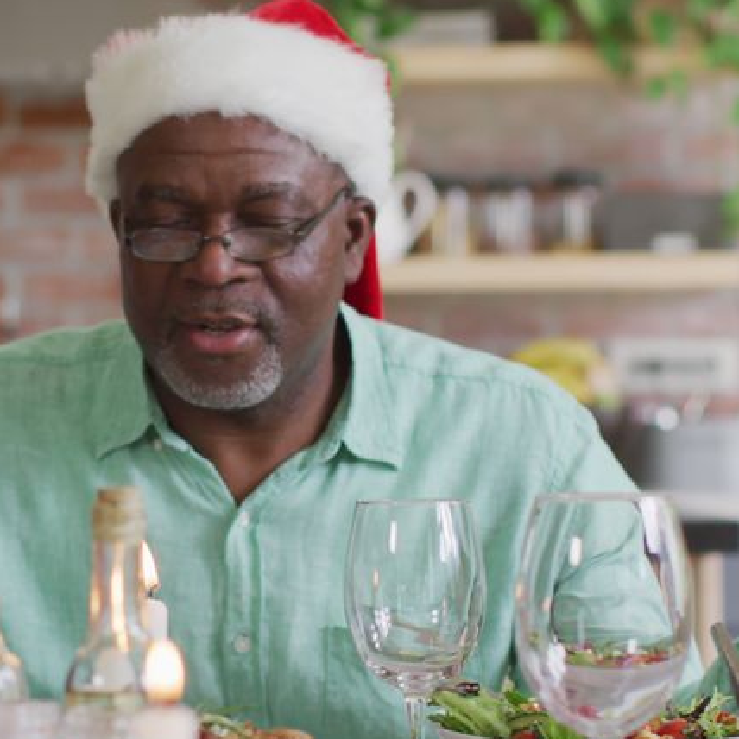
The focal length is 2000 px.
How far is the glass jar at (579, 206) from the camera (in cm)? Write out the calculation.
Edge pixels: (576, 170), (576, 251)
Actual size: about 16.9 cm
Size in pixels = 251 - 170 = 81 px
Distance from the camera = focal length * actual size / size in pixels = 2000 * 16.9 / 81 = 417.3 cm
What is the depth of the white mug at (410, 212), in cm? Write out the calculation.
Edge pixels: (424, 173), (383, 264)
Actual size: about 19.6 cm
Size in pixels = sqrt((424 - 383)^2 + (264 - 173)^2) = 100 px
Distance from the camera = focal length * actual size / size in pixels = 2000 * 19.6 / 100 = 392.0 cm
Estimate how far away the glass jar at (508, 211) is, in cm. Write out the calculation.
Edge pixels: (507, 177), (507, 254)
Actual size: about 15.8 cm
Size in pixels = 254 - 177 = 77 px
Distance from the camera = focal length * actual size / size in pixels = 2000 * 15.8 / 77 = 410.4 cm
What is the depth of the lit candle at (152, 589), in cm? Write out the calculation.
Edge pixels: (150, 544), (157, 637)
Actual size: about 4.5 cm
Size in pixels = sqrt((157 - 150)^2 + (637 - 544)^2) = 93 px
Distance from the camera = focal length * actual size / size in pixels = 2000 * 4.5 / 93 = 96.8 cm
